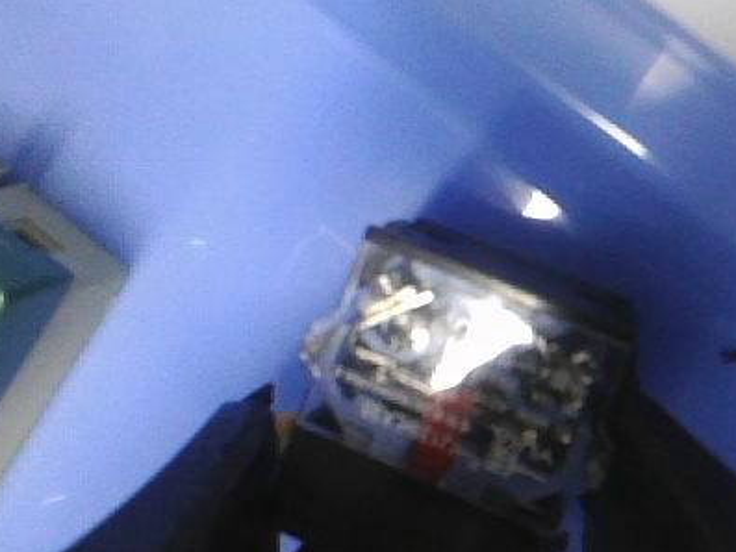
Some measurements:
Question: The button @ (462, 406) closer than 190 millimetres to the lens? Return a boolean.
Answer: True

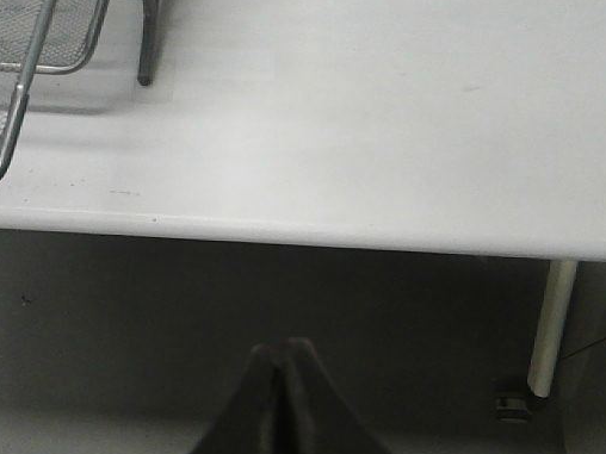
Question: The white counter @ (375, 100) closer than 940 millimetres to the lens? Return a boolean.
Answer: True

